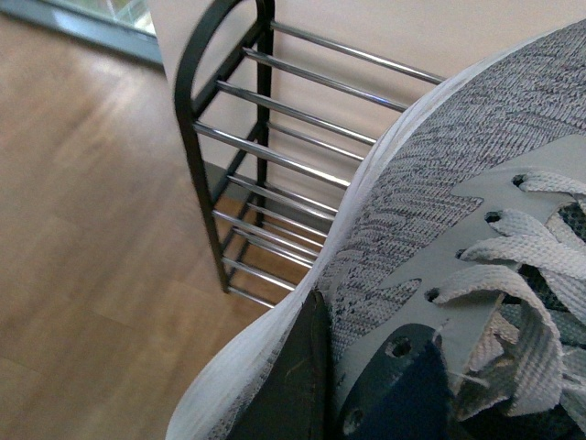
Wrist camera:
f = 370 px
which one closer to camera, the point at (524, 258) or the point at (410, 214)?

point at (524, 258)

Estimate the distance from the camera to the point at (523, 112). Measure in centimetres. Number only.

10.4

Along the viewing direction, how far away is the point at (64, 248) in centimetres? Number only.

76.7

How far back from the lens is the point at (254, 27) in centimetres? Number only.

37.5

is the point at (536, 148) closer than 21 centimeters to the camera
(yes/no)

Yes.

